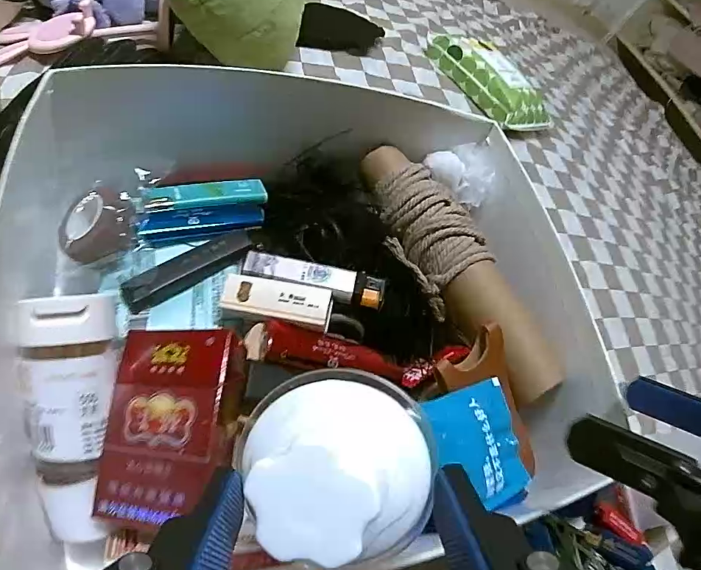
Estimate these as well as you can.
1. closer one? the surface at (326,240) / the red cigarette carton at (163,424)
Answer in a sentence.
Checking the surface at (326,240) against the red cigarette carton at (163,424), the one with less depth is the red cigarette carton at (163,424).
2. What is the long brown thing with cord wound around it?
It looks like a brown cardboard tube with rope wrapped around it.
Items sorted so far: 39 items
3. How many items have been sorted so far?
39 items
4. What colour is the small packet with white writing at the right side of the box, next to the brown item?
The packet is bright blue.
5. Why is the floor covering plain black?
It isn't plain black; it has a grey-brown and white checked pattern.
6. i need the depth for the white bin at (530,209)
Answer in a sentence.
Measured from the camera, the white bin at (530,209) is 294 millimetres away.
